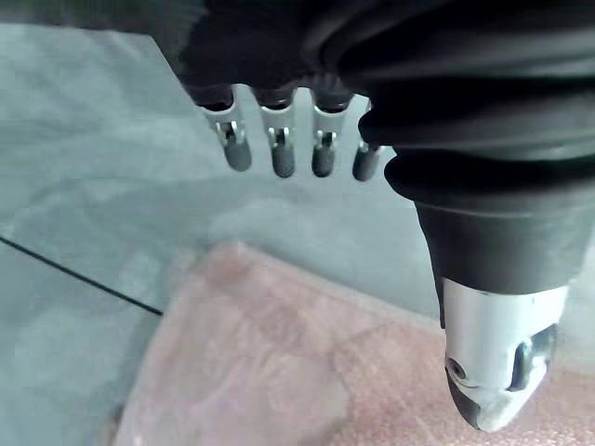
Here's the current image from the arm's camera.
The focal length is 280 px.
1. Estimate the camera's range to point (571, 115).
0.04 meters
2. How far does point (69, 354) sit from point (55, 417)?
0.06 meters
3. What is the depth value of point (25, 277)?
0.27 meters
